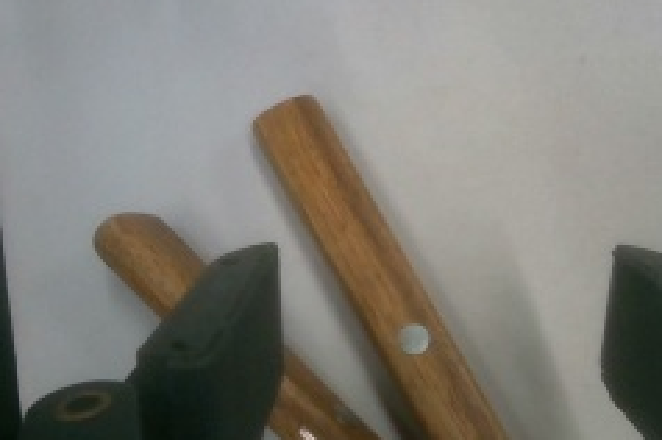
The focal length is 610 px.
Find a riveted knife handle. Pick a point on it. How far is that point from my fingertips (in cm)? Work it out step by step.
Where the fingertips would meet: pixel (436, 280), depth ≈ 11.2 cm
Riveted knife handle: pixel (465, 438), depth ≈ 11.1 cm
Forward = object depth − fingertip depth = 11.1 − 11.2 = -0.1 cm
Right of the fingertips ≈ 0.5 cm
Down from the fingertips ≈ 2.9 cm
Total distance = √(forward² + right² + down²) = √((-0.1)² + 0.5² + 2.9²) = 2.9 cm
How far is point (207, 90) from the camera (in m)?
0.147
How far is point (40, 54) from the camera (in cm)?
15.0
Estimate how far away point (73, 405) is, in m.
0.065
